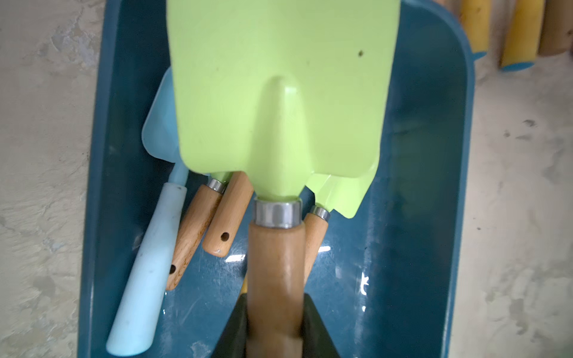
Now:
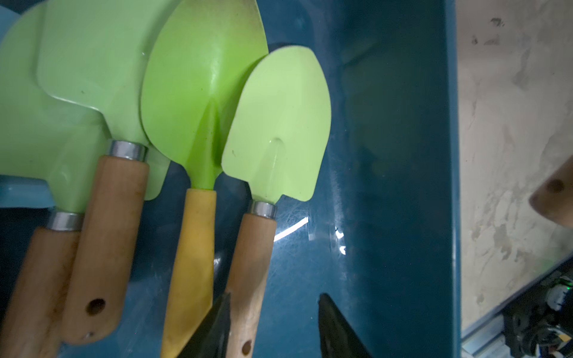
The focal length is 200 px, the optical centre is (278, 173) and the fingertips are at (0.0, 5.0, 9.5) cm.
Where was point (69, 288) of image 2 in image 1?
[211, 223]
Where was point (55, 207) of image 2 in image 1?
[211, 176]
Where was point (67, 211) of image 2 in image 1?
[217, 180]
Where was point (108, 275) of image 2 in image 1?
[233, 221]
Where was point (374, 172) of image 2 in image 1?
[405, 211]
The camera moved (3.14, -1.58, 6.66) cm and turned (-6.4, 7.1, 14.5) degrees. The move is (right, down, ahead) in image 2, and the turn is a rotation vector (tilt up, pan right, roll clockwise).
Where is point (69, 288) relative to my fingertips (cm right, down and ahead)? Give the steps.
In image 1: (211, 223)
Lens distortion: small
Without the rotation = (211, 223) rotated by (6.4, -7.1, -14.5) degrees = (197, 220)
Shift in x = 197 - 69 = 128 px
Pixels from centre = 197 - 278 = -81 px
Depth = (focal length * move right - pixels from centre * move ahead) / shift = (200 * 3.14 - (-81) * 6.66) / 128 = (628 - (-539.46)) / 128 = 1167.46 / 128 = 9.1 cm
Right of the camera: about -9.6 cm
Down from the camera: about 5.0 cm
Offset = (right, down, depth) - fingertips = (-9.6, 5.0, 9.1) - (0.0, 5.0, 9.5) = (-9.6, 0.0, -0.4) cm
Would the fingertips close on that exact spot? no
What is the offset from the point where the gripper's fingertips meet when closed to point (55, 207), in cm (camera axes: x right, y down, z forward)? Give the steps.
In image 1: (211, 176)
Lens distortion: small
Without the rotation = (211, 176) rotated by (6.4, -7.1, -14.5) degrees = (183, 174)
Shift in x = 183 - 55 = 128 px
Pixels from centre = 183 - 278 = -95 px
Depth = (focal length * move right - pixels from centre * move ahead) / shift = (200 * 3.14 - (-95) * 6.66) / 128 = (628 - (-632.7)) / 128 = 1260.7 / 128 = 9.8 cm
Right of the camera = (x - centre x) * depth / focal length = (55 - 278) * 9.8 / 200 = -10.9 cm
Down from the camera = (y - centre y) * depth / focal length = (207 - 173) * 9.8 / 200 = 1.7 cm
Offset = (right, down, depth) - fingertips = (-10.9, 1.7, 9.8) - (0.0, 5.0, 9.5) = (-10.9, -3.3, 0.3) cm
Would the fingertips close on that exact spot? no
